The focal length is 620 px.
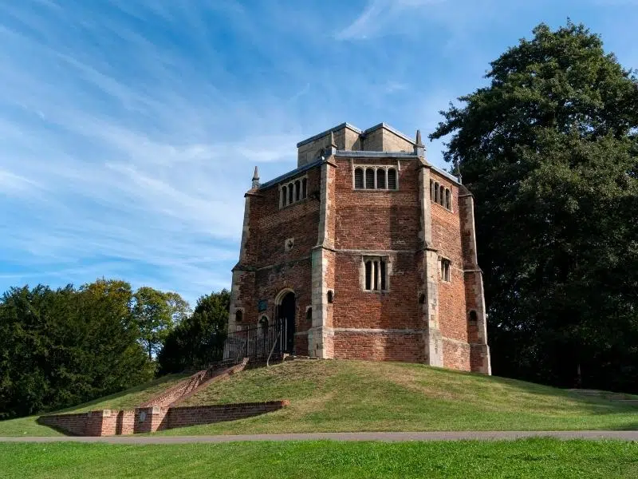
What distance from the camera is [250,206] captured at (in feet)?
105

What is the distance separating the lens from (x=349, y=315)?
87.4 ft

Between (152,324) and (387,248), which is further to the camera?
(152,324)

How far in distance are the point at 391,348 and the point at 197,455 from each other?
16219 mm

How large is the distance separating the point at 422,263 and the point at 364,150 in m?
8.15

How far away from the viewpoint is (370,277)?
27375 mm

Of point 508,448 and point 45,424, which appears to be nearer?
point 508,448

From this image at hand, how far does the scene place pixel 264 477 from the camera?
8859 mm

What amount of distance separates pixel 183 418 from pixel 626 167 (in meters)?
24.6

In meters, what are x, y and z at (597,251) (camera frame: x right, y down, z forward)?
(12.80, 0.57, 28.58)

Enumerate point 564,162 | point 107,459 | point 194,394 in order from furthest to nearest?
point 564,162
point 194,394
point 107,459

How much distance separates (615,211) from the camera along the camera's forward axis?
29922 millimetres

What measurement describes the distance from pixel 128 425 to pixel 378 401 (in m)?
7.88

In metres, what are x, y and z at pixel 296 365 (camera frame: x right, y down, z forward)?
(-0.85, 4.69, 23.23)

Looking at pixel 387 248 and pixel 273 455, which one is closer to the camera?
pixel 273 455

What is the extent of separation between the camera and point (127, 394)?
81.0 feet

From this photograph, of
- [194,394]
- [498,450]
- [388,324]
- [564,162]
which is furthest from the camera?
[564,162]

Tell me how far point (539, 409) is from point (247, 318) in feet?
52.1

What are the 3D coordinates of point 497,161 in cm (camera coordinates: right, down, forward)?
(1017, -443, 3550)

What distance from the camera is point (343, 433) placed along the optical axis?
13.0 meters

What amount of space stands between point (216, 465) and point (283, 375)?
39.9ft

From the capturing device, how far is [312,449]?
1016cm

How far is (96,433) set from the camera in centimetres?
1880
